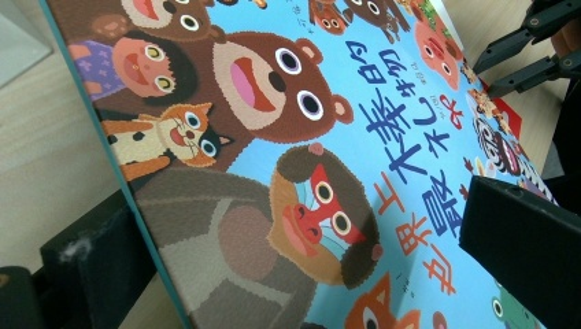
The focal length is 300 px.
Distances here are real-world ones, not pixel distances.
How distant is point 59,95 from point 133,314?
103 millimetres

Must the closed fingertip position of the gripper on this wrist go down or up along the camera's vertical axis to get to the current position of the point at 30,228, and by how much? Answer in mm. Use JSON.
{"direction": "down", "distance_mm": 19}

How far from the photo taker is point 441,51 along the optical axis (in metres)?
0.21

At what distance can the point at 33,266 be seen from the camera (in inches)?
4.47

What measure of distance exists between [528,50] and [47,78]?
467 millimetres

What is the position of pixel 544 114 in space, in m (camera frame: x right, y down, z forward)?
(0.283, -0.055, 0.326)

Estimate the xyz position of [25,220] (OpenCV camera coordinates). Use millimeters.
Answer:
(-105, 22, 117)

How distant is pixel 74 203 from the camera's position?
125 mm

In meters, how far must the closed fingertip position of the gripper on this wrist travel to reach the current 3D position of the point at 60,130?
0.12

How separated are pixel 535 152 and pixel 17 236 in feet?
1.29

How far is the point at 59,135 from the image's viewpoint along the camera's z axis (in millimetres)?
130

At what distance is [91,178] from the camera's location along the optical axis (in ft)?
0.43

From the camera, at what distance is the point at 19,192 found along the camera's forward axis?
0.12 meters

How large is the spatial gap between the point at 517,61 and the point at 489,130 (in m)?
0.20

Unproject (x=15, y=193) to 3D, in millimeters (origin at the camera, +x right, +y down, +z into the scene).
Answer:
(-110, 12, 118)

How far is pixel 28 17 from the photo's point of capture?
140mm

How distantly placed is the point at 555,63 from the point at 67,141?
30.5cm

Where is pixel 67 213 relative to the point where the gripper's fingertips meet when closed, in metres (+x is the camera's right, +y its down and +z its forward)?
(-0.103, 0.014, 0.010)

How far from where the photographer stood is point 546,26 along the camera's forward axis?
0.21m

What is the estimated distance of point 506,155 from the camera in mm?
207
